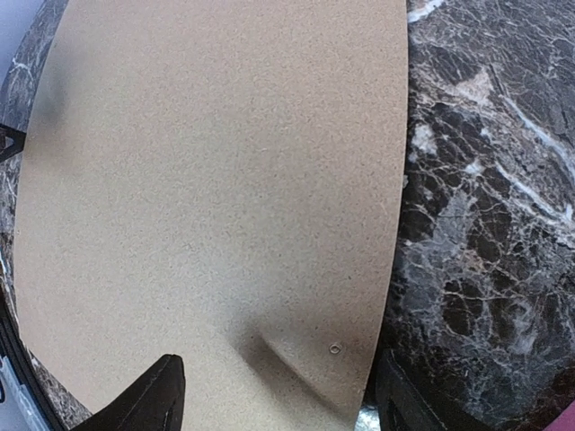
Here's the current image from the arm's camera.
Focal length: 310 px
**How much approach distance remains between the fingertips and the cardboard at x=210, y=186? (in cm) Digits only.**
5.4

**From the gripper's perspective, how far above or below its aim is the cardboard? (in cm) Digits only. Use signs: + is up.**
+4.5

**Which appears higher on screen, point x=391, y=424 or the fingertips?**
the fingertips

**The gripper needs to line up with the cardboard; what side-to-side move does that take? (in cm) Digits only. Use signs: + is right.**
-2.9

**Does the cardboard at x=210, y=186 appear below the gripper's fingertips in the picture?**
no

